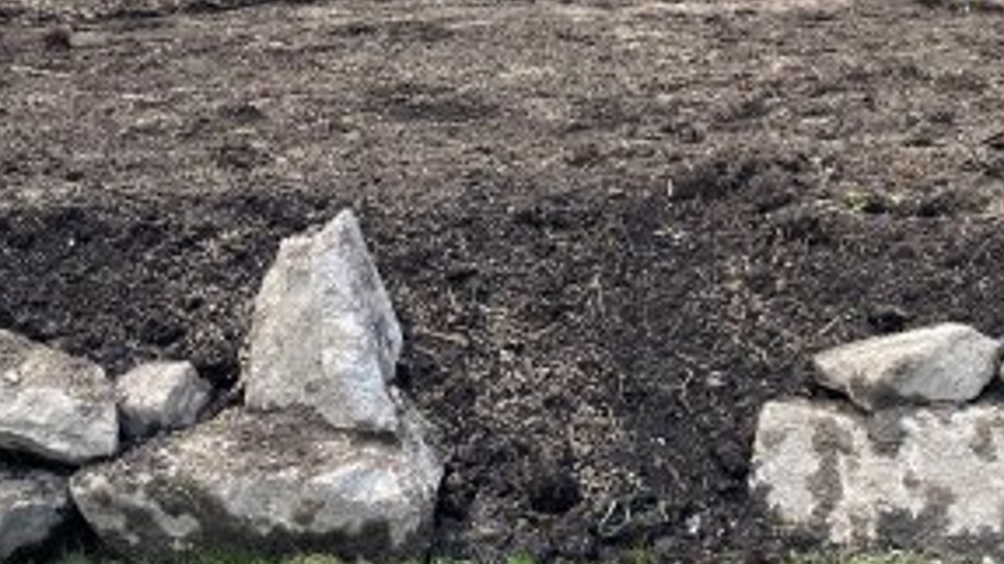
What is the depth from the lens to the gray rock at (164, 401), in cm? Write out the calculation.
Opposite edges: (114, 396), (211, 396)
Real size across the line of sight ~ 22.4 cm
Size in the image = 211 - 114 = 97 px
Focal length ~ 1860 px
Depth = focal length * real size / size in the image = 1860 * 22.4 / 97 = 429.5 cm
